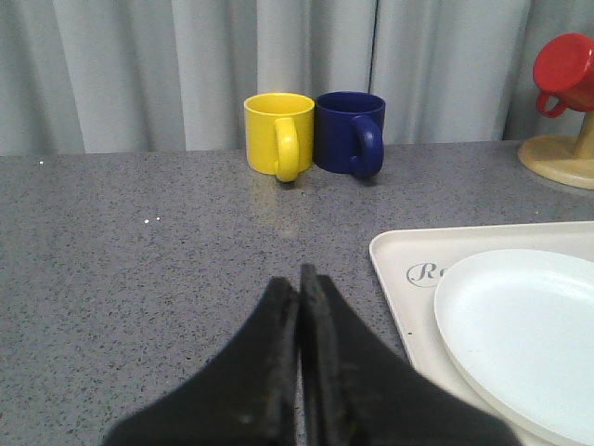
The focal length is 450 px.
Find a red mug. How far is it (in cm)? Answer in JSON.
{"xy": [563, 64], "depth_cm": 49.2}
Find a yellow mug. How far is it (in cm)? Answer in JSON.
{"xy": [279, 118], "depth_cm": 53.0}
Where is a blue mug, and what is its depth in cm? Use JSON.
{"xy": [349, 116], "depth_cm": 53.5}
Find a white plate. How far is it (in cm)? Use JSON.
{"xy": [514, 308], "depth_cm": 36.3}
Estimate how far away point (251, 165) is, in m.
0.590
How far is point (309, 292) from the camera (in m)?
0.109
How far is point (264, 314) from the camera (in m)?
0.098
